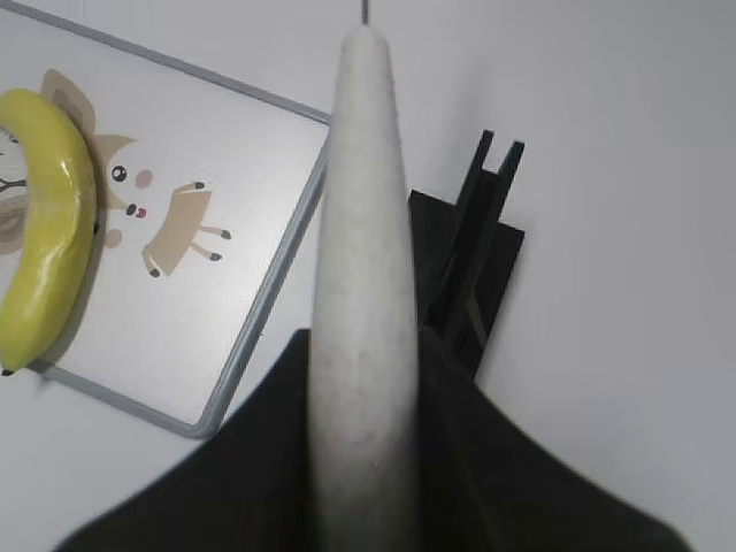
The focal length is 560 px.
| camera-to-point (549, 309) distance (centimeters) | 35 |
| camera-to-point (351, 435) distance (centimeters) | 9 |
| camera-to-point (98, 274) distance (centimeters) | 35 |
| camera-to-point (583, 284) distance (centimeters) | 35 |
